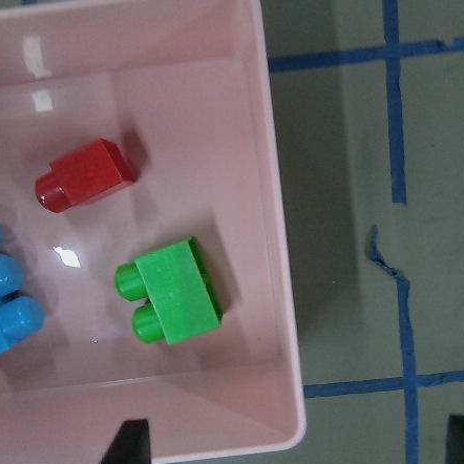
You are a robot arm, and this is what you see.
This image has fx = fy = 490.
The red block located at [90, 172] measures 31 millimetres across.
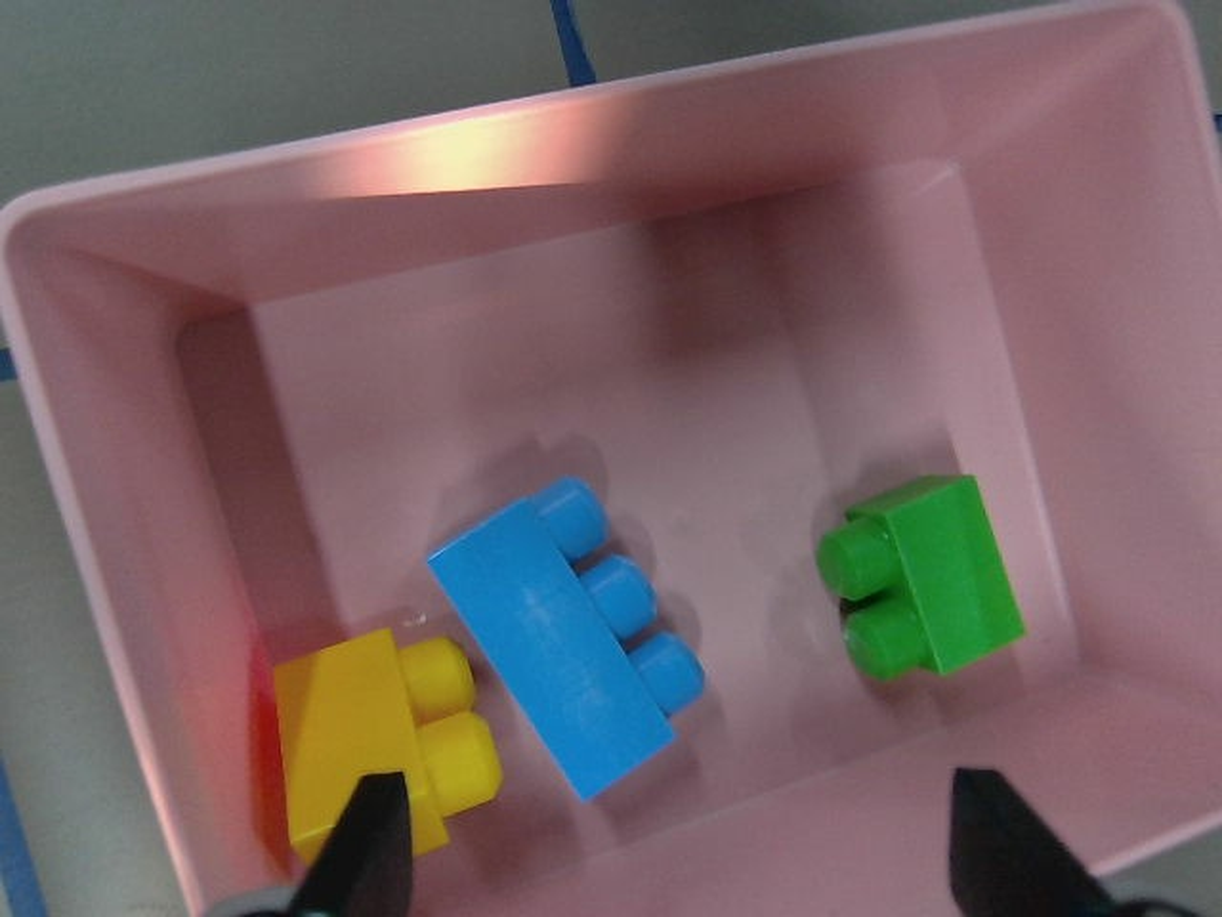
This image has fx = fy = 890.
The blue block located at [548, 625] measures 56 millimetres across.
